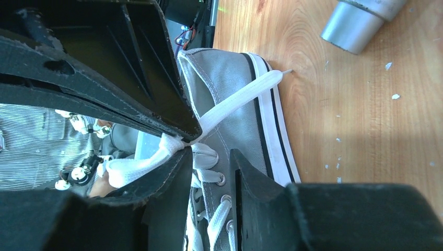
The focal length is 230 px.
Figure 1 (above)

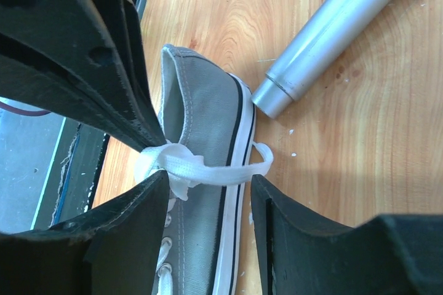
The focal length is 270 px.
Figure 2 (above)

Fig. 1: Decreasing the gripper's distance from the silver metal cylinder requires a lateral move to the right.
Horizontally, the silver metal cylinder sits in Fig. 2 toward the right.
